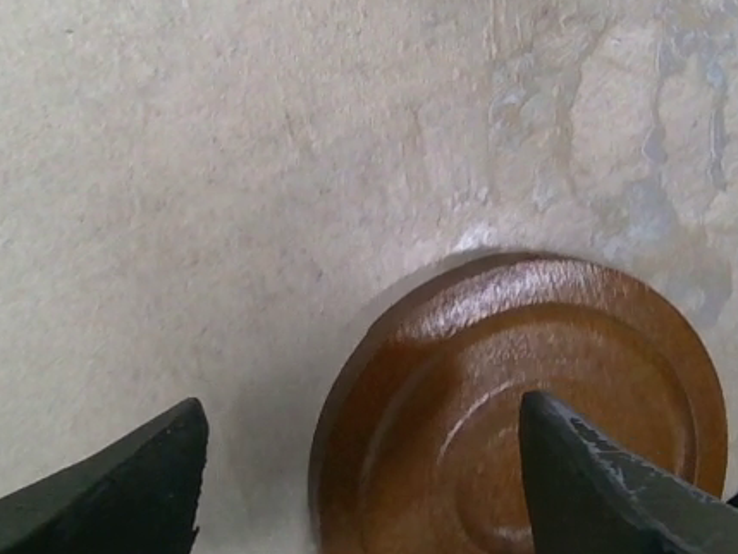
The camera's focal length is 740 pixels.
How far must you still advance to be level with the round dark-brown grooved wooden coaster seen at (530, 322)?
=> 2.9 centimeters
Right or left: which way to slide the gripper toward the round dark-brown grooved wooden coaster seen at (530, 322)?
=> Right
